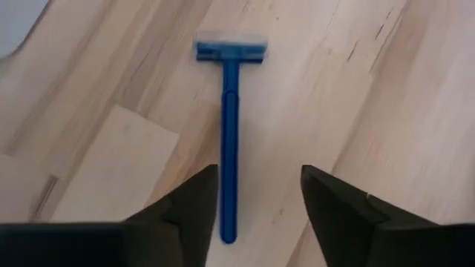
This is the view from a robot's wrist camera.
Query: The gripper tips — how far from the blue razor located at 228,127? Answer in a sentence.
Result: That's about 3.6 centimeters.
